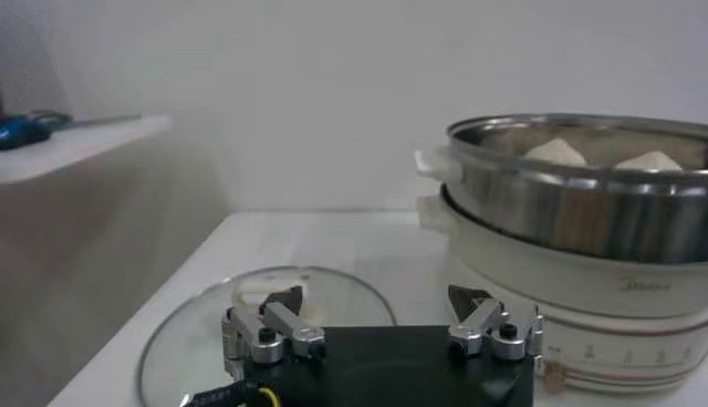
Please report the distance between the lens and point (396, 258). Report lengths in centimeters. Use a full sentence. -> The range from the camera to point (396, 258) is 58.5 cm.
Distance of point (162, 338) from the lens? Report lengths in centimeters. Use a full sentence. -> Seen from the camera, point (162, 338) lies at a depth of 41.7 cm.
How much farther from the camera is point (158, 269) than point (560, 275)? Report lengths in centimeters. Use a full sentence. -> The extra depth of point (158, 269) over point (560, 275) is 52.2 cm.
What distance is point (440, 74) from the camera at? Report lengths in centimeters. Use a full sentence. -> The camera is separated from point (440, 74) by 65.6 cm.
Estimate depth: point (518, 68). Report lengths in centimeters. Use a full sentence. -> The camera sees point (518, 68) at a depth of 64.6 cm.
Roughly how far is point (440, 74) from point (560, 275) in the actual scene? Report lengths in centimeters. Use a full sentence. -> Measured point to point, point (440, 74) and point (560, 275) are 46.1 cm apart.
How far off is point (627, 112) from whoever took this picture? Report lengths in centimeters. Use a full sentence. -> Relative to the camera, point (627, 112) sits at a depth of 66.9 cm.
